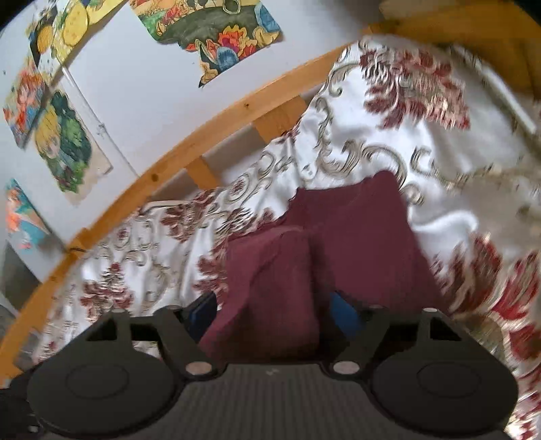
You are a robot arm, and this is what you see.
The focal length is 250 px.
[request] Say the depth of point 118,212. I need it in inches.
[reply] The camera sees point 118,212 at a depth of 25.1 inches.
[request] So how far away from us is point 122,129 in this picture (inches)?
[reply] The camera sees point 122,129 at a depth of 22.7 inches.
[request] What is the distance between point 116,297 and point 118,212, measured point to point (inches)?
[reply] The distance separating point 116,297 and point 118,212 is roughly 11.1 inches.
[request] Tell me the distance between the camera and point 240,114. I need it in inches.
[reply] The camera's distance to point 240,114 comes out to 19.8 inches.
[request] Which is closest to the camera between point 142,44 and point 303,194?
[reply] When point 142,44 and point 303,194 are compared by distance to the camera, the closer is point 303,194.
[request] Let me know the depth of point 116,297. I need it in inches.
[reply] The photo places point 116,297 at a depth of 18.8 inches.
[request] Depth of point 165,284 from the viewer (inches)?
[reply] Seen from the camera, point 165,284 lies at a depth of 18.0 inches.
